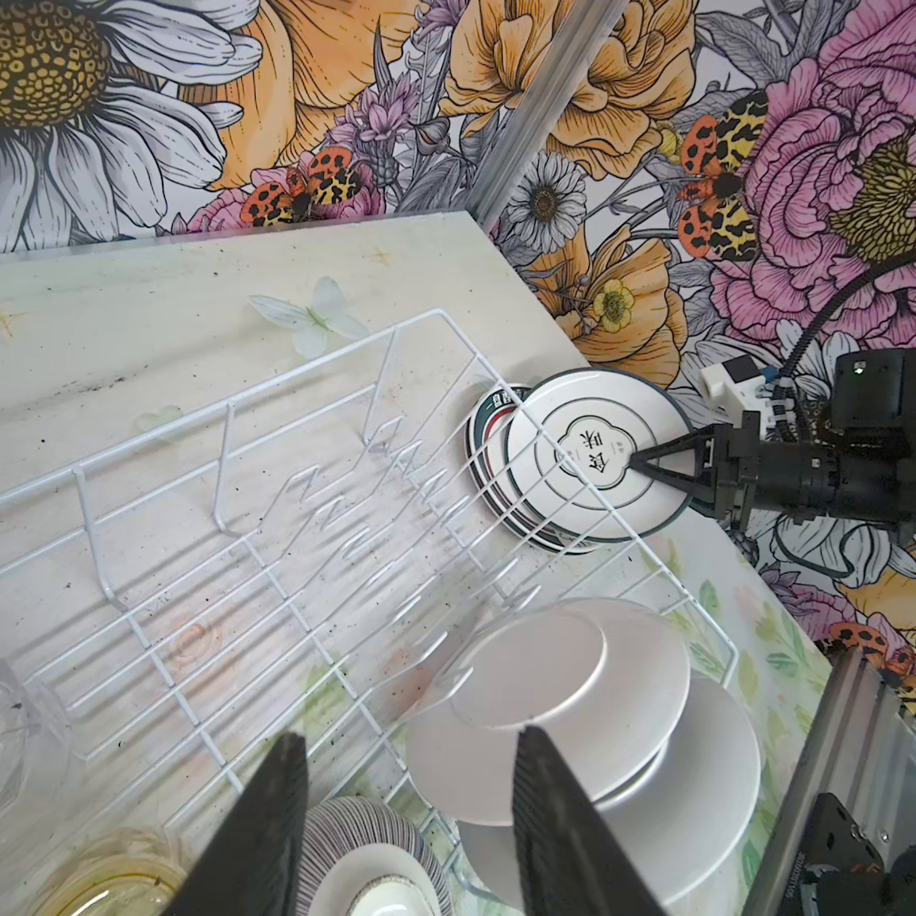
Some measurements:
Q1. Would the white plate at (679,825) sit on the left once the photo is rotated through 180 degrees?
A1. Yes

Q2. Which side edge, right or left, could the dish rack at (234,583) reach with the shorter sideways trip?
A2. Left

